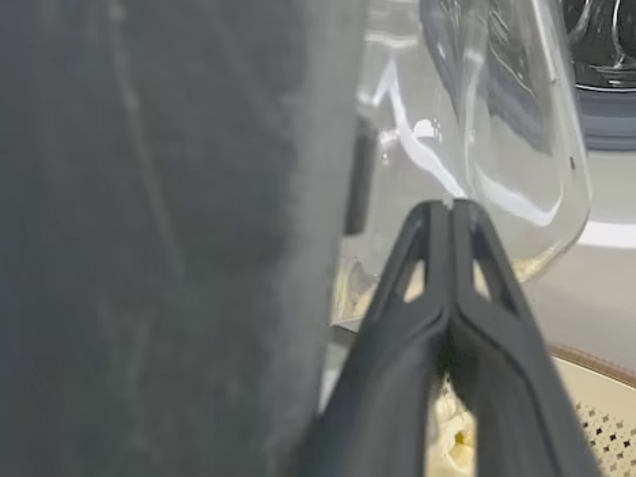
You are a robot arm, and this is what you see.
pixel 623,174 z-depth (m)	0.485
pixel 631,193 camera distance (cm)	49.2
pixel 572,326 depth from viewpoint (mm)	572
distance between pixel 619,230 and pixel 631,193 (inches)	1.3
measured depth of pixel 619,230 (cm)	50.8
